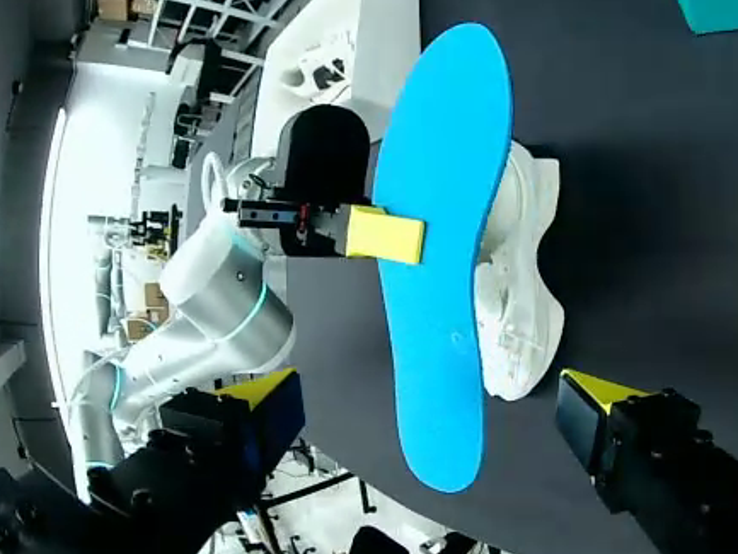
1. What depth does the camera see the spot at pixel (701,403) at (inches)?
I'd estimate 8.8in.
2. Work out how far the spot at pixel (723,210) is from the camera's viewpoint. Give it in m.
I'd say 0.206m.
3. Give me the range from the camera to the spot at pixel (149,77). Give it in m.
3.360m from the camera.
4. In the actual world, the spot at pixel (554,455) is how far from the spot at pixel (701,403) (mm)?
It comes to 192mm.
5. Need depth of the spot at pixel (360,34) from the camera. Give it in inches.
It's about 16.6in away.
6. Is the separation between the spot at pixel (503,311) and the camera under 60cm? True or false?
True.
